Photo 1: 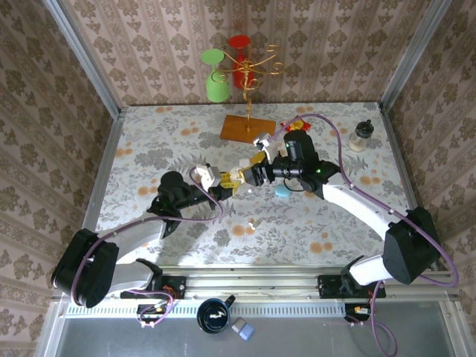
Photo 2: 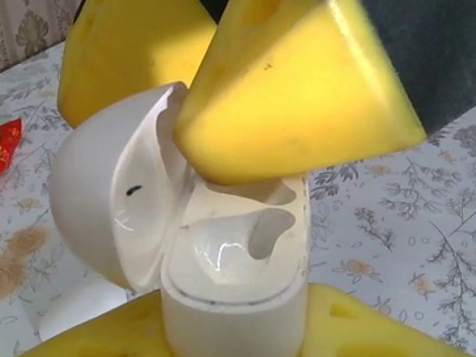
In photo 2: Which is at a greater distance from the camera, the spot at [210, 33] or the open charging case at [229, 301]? The spot at [210, 33], it's more distant.
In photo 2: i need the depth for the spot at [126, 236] Close to 6.8 centimetres.
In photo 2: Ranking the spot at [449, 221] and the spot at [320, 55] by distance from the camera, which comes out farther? The spot at [449, 221] is deeper.
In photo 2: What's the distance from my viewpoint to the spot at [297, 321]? Depth: 6.9 centimetres.
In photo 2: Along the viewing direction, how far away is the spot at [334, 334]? Its depth is about 7.3 centimetres.
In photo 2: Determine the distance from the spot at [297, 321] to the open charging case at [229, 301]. I'd say 1.1 centimetres.
